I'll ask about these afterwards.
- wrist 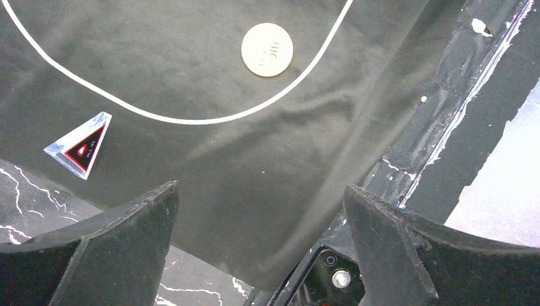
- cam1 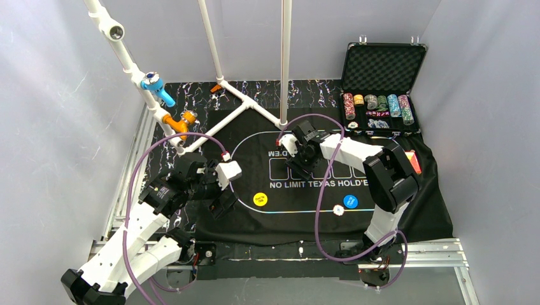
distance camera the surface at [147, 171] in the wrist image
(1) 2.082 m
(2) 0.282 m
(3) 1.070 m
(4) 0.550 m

2

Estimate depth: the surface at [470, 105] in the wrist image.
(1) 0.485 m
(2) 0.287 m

2

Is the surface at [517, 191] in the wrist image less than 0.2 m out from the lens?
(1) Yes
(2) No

2

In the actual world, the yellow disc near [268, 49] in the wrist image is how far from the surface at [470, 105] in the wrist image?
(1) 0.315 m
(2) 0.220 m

2

